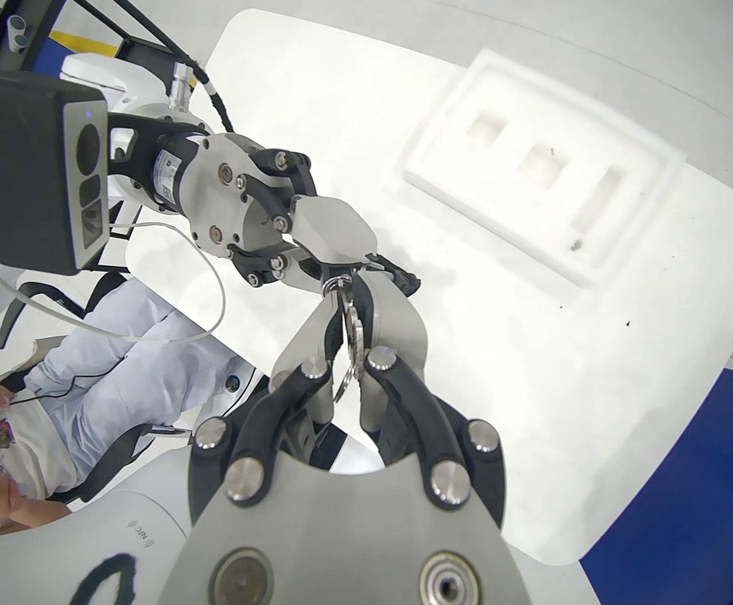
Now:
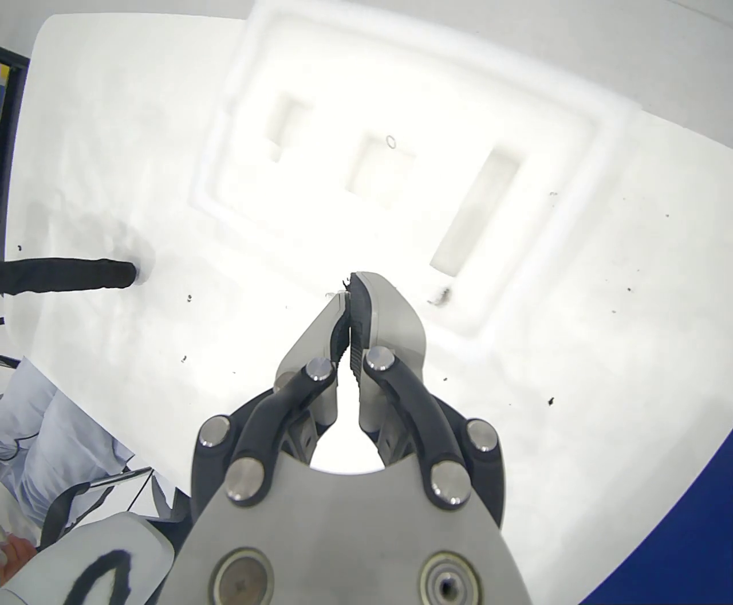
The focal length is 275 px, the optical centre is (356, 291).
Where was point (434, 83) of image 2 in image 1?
[580, 125]
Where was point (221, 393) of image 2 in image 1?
hidden
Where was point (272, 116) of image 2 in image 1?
[475, 124]
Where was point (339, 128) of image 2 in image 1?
[519, 139]
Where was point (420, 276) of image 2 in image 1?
[562, 231]
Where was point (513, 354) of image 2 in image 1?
[606, 293]
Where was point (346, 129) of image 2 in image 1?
[523, 140]
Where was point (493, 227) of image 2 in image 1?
[607, 207]
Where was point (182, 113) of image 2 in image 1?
[384, 110]
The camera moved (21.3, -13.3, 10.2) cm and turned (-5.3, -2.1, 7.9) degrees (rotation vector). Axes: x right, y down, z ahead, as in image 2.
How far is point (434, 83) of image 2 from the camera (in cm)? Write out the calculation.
Match in image 1: (580, 125)
Lens distortion: too large to triangulate
Depth by eye ≈ 19.3 cm
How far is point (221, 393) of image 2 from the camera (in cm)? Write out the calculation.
Match in image 1: hidden, so can't triangulate
Depth by eye ≈ 33.5 cm
